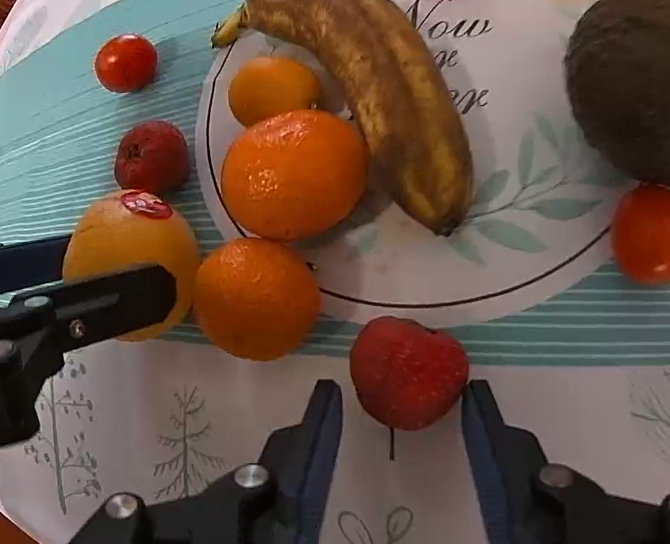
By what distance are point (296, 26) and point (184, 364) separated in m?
0.139

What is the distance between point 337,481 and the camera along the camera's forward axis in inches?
5.42

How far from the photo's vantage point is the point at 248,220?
5.28 inches

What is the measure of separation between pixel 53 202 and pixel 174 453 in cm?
16.8

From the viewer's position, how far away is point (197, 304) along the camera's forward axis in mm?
135

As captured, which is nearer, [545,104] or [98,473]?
[545,104]

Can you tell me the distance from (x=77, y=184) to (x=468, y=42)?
215 millimetres

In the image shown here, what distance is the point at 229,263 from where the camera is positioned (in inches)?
5.07

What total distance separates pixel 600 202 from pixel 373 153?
0.249 ft

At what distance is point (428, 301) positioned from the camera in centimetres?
13.8

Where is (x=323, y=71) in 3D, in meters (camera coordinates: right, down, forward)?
(-0.007, -0.083, 0.170)

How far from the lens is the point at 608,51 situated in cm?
8.4

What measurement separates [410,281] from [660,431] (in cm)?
9.7

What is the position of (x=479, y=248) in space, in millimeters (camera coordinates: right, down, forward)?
(46, -8, 136)

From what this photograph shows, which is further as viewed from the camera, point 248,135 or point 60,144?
point 60,144

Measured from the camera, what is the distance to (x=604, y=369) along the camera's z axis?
11.4cm

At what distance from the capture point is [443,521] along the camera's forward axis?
12.3 cm

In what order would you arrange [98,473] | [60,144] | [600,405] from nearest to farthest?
[600,405] → [98,473] → [60,144]

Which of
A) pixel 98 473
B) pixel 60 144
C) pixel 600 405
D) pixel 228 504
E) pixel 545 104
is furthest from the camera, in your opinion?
pixel 60 144

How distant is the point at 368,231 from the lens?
150 millimetres

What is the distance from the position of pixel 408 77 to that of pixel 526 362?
9.4cm

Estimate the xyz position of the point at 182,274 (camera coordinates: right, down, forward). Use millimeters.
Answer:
(-53, 1, 147)

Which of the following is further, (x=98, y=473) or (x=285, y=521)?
(x=98, y=473)
